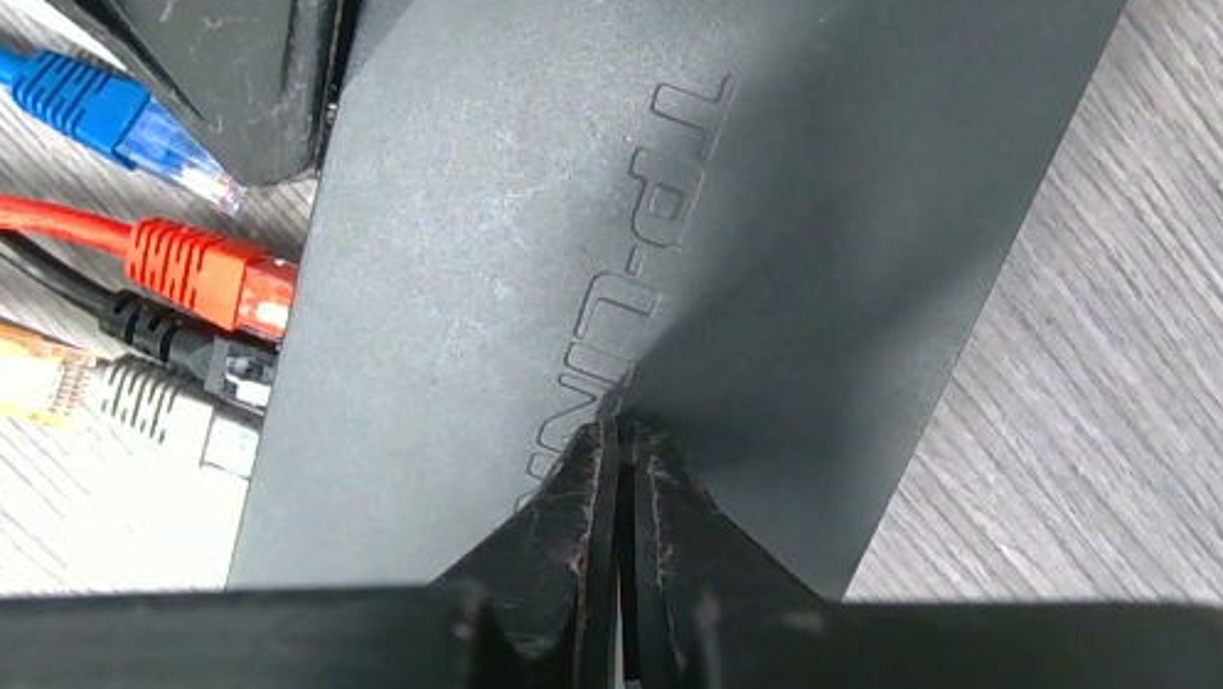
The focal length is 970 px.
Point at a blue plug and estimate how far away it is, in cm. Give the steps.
Location: (97, 111)
Edges: (30, 116), (63, 55)
Span in the image = sqrt((63 - 30)**2 + (116 - 55)**2) = 69 px
Physical span ~ 1.2 cm
Distance = focal length * physical span / span in the image = 970 * 1.2 / 69 = 16.9 cm
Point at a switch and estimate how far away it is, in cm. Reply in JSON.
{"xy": [840, 43], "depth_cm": 13.0}
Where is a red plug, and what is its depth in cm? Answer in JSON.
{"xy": [200, 271], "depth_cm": 15.9}
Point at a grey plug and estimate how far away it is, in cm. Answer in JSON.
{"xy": [163, 392], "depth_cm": 16.7}
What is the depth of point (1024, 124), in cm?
13.1
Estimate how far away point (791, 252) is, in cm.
13.9
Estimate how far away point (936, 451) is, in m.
0.172
